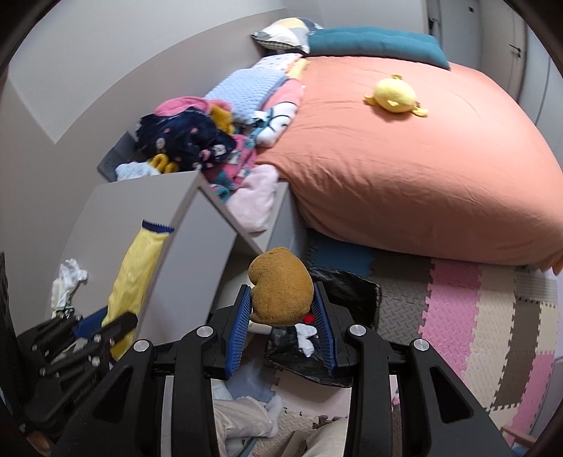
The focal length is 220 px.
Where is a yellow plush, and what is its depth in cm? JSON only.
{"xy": [282, 291], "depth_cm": 10.5}
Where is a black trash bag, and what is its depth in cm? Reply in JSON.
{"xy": [347, 289], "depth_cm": 70.4}
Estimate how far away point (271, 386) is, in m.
0.760
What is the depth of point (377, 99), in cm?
68.1
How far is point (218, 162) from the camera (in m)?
0.568
